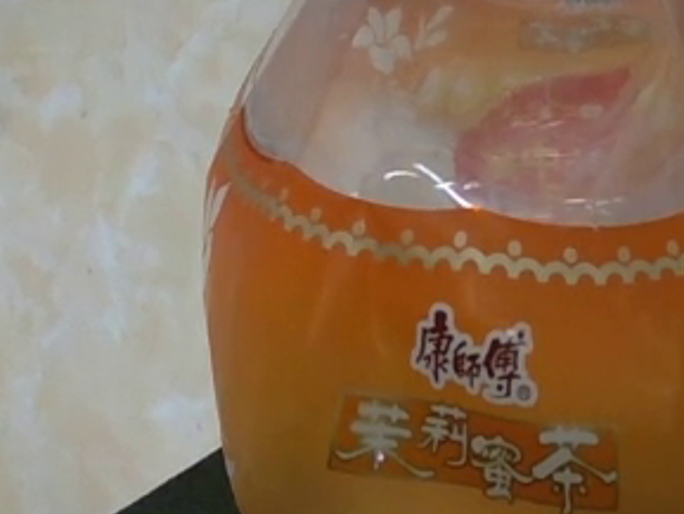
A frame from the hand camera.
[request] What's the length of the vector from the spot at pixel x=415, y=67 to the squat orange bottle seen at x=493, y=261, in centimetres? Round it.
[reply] 2 centimetres
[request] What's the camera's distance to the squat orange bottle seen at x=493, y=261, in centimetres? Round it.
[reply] 8 centimetres
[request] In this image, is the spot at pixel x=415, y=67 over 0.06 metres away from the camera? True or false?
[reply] true
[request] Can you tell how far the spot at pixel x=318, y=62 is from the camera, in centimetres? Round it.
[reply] 9 centimetres
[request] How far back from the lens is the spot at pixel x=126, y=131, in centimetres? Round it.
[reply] 41 centimetres
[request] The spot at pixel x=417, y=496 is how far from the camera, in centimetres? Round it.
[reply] 8 centimetres
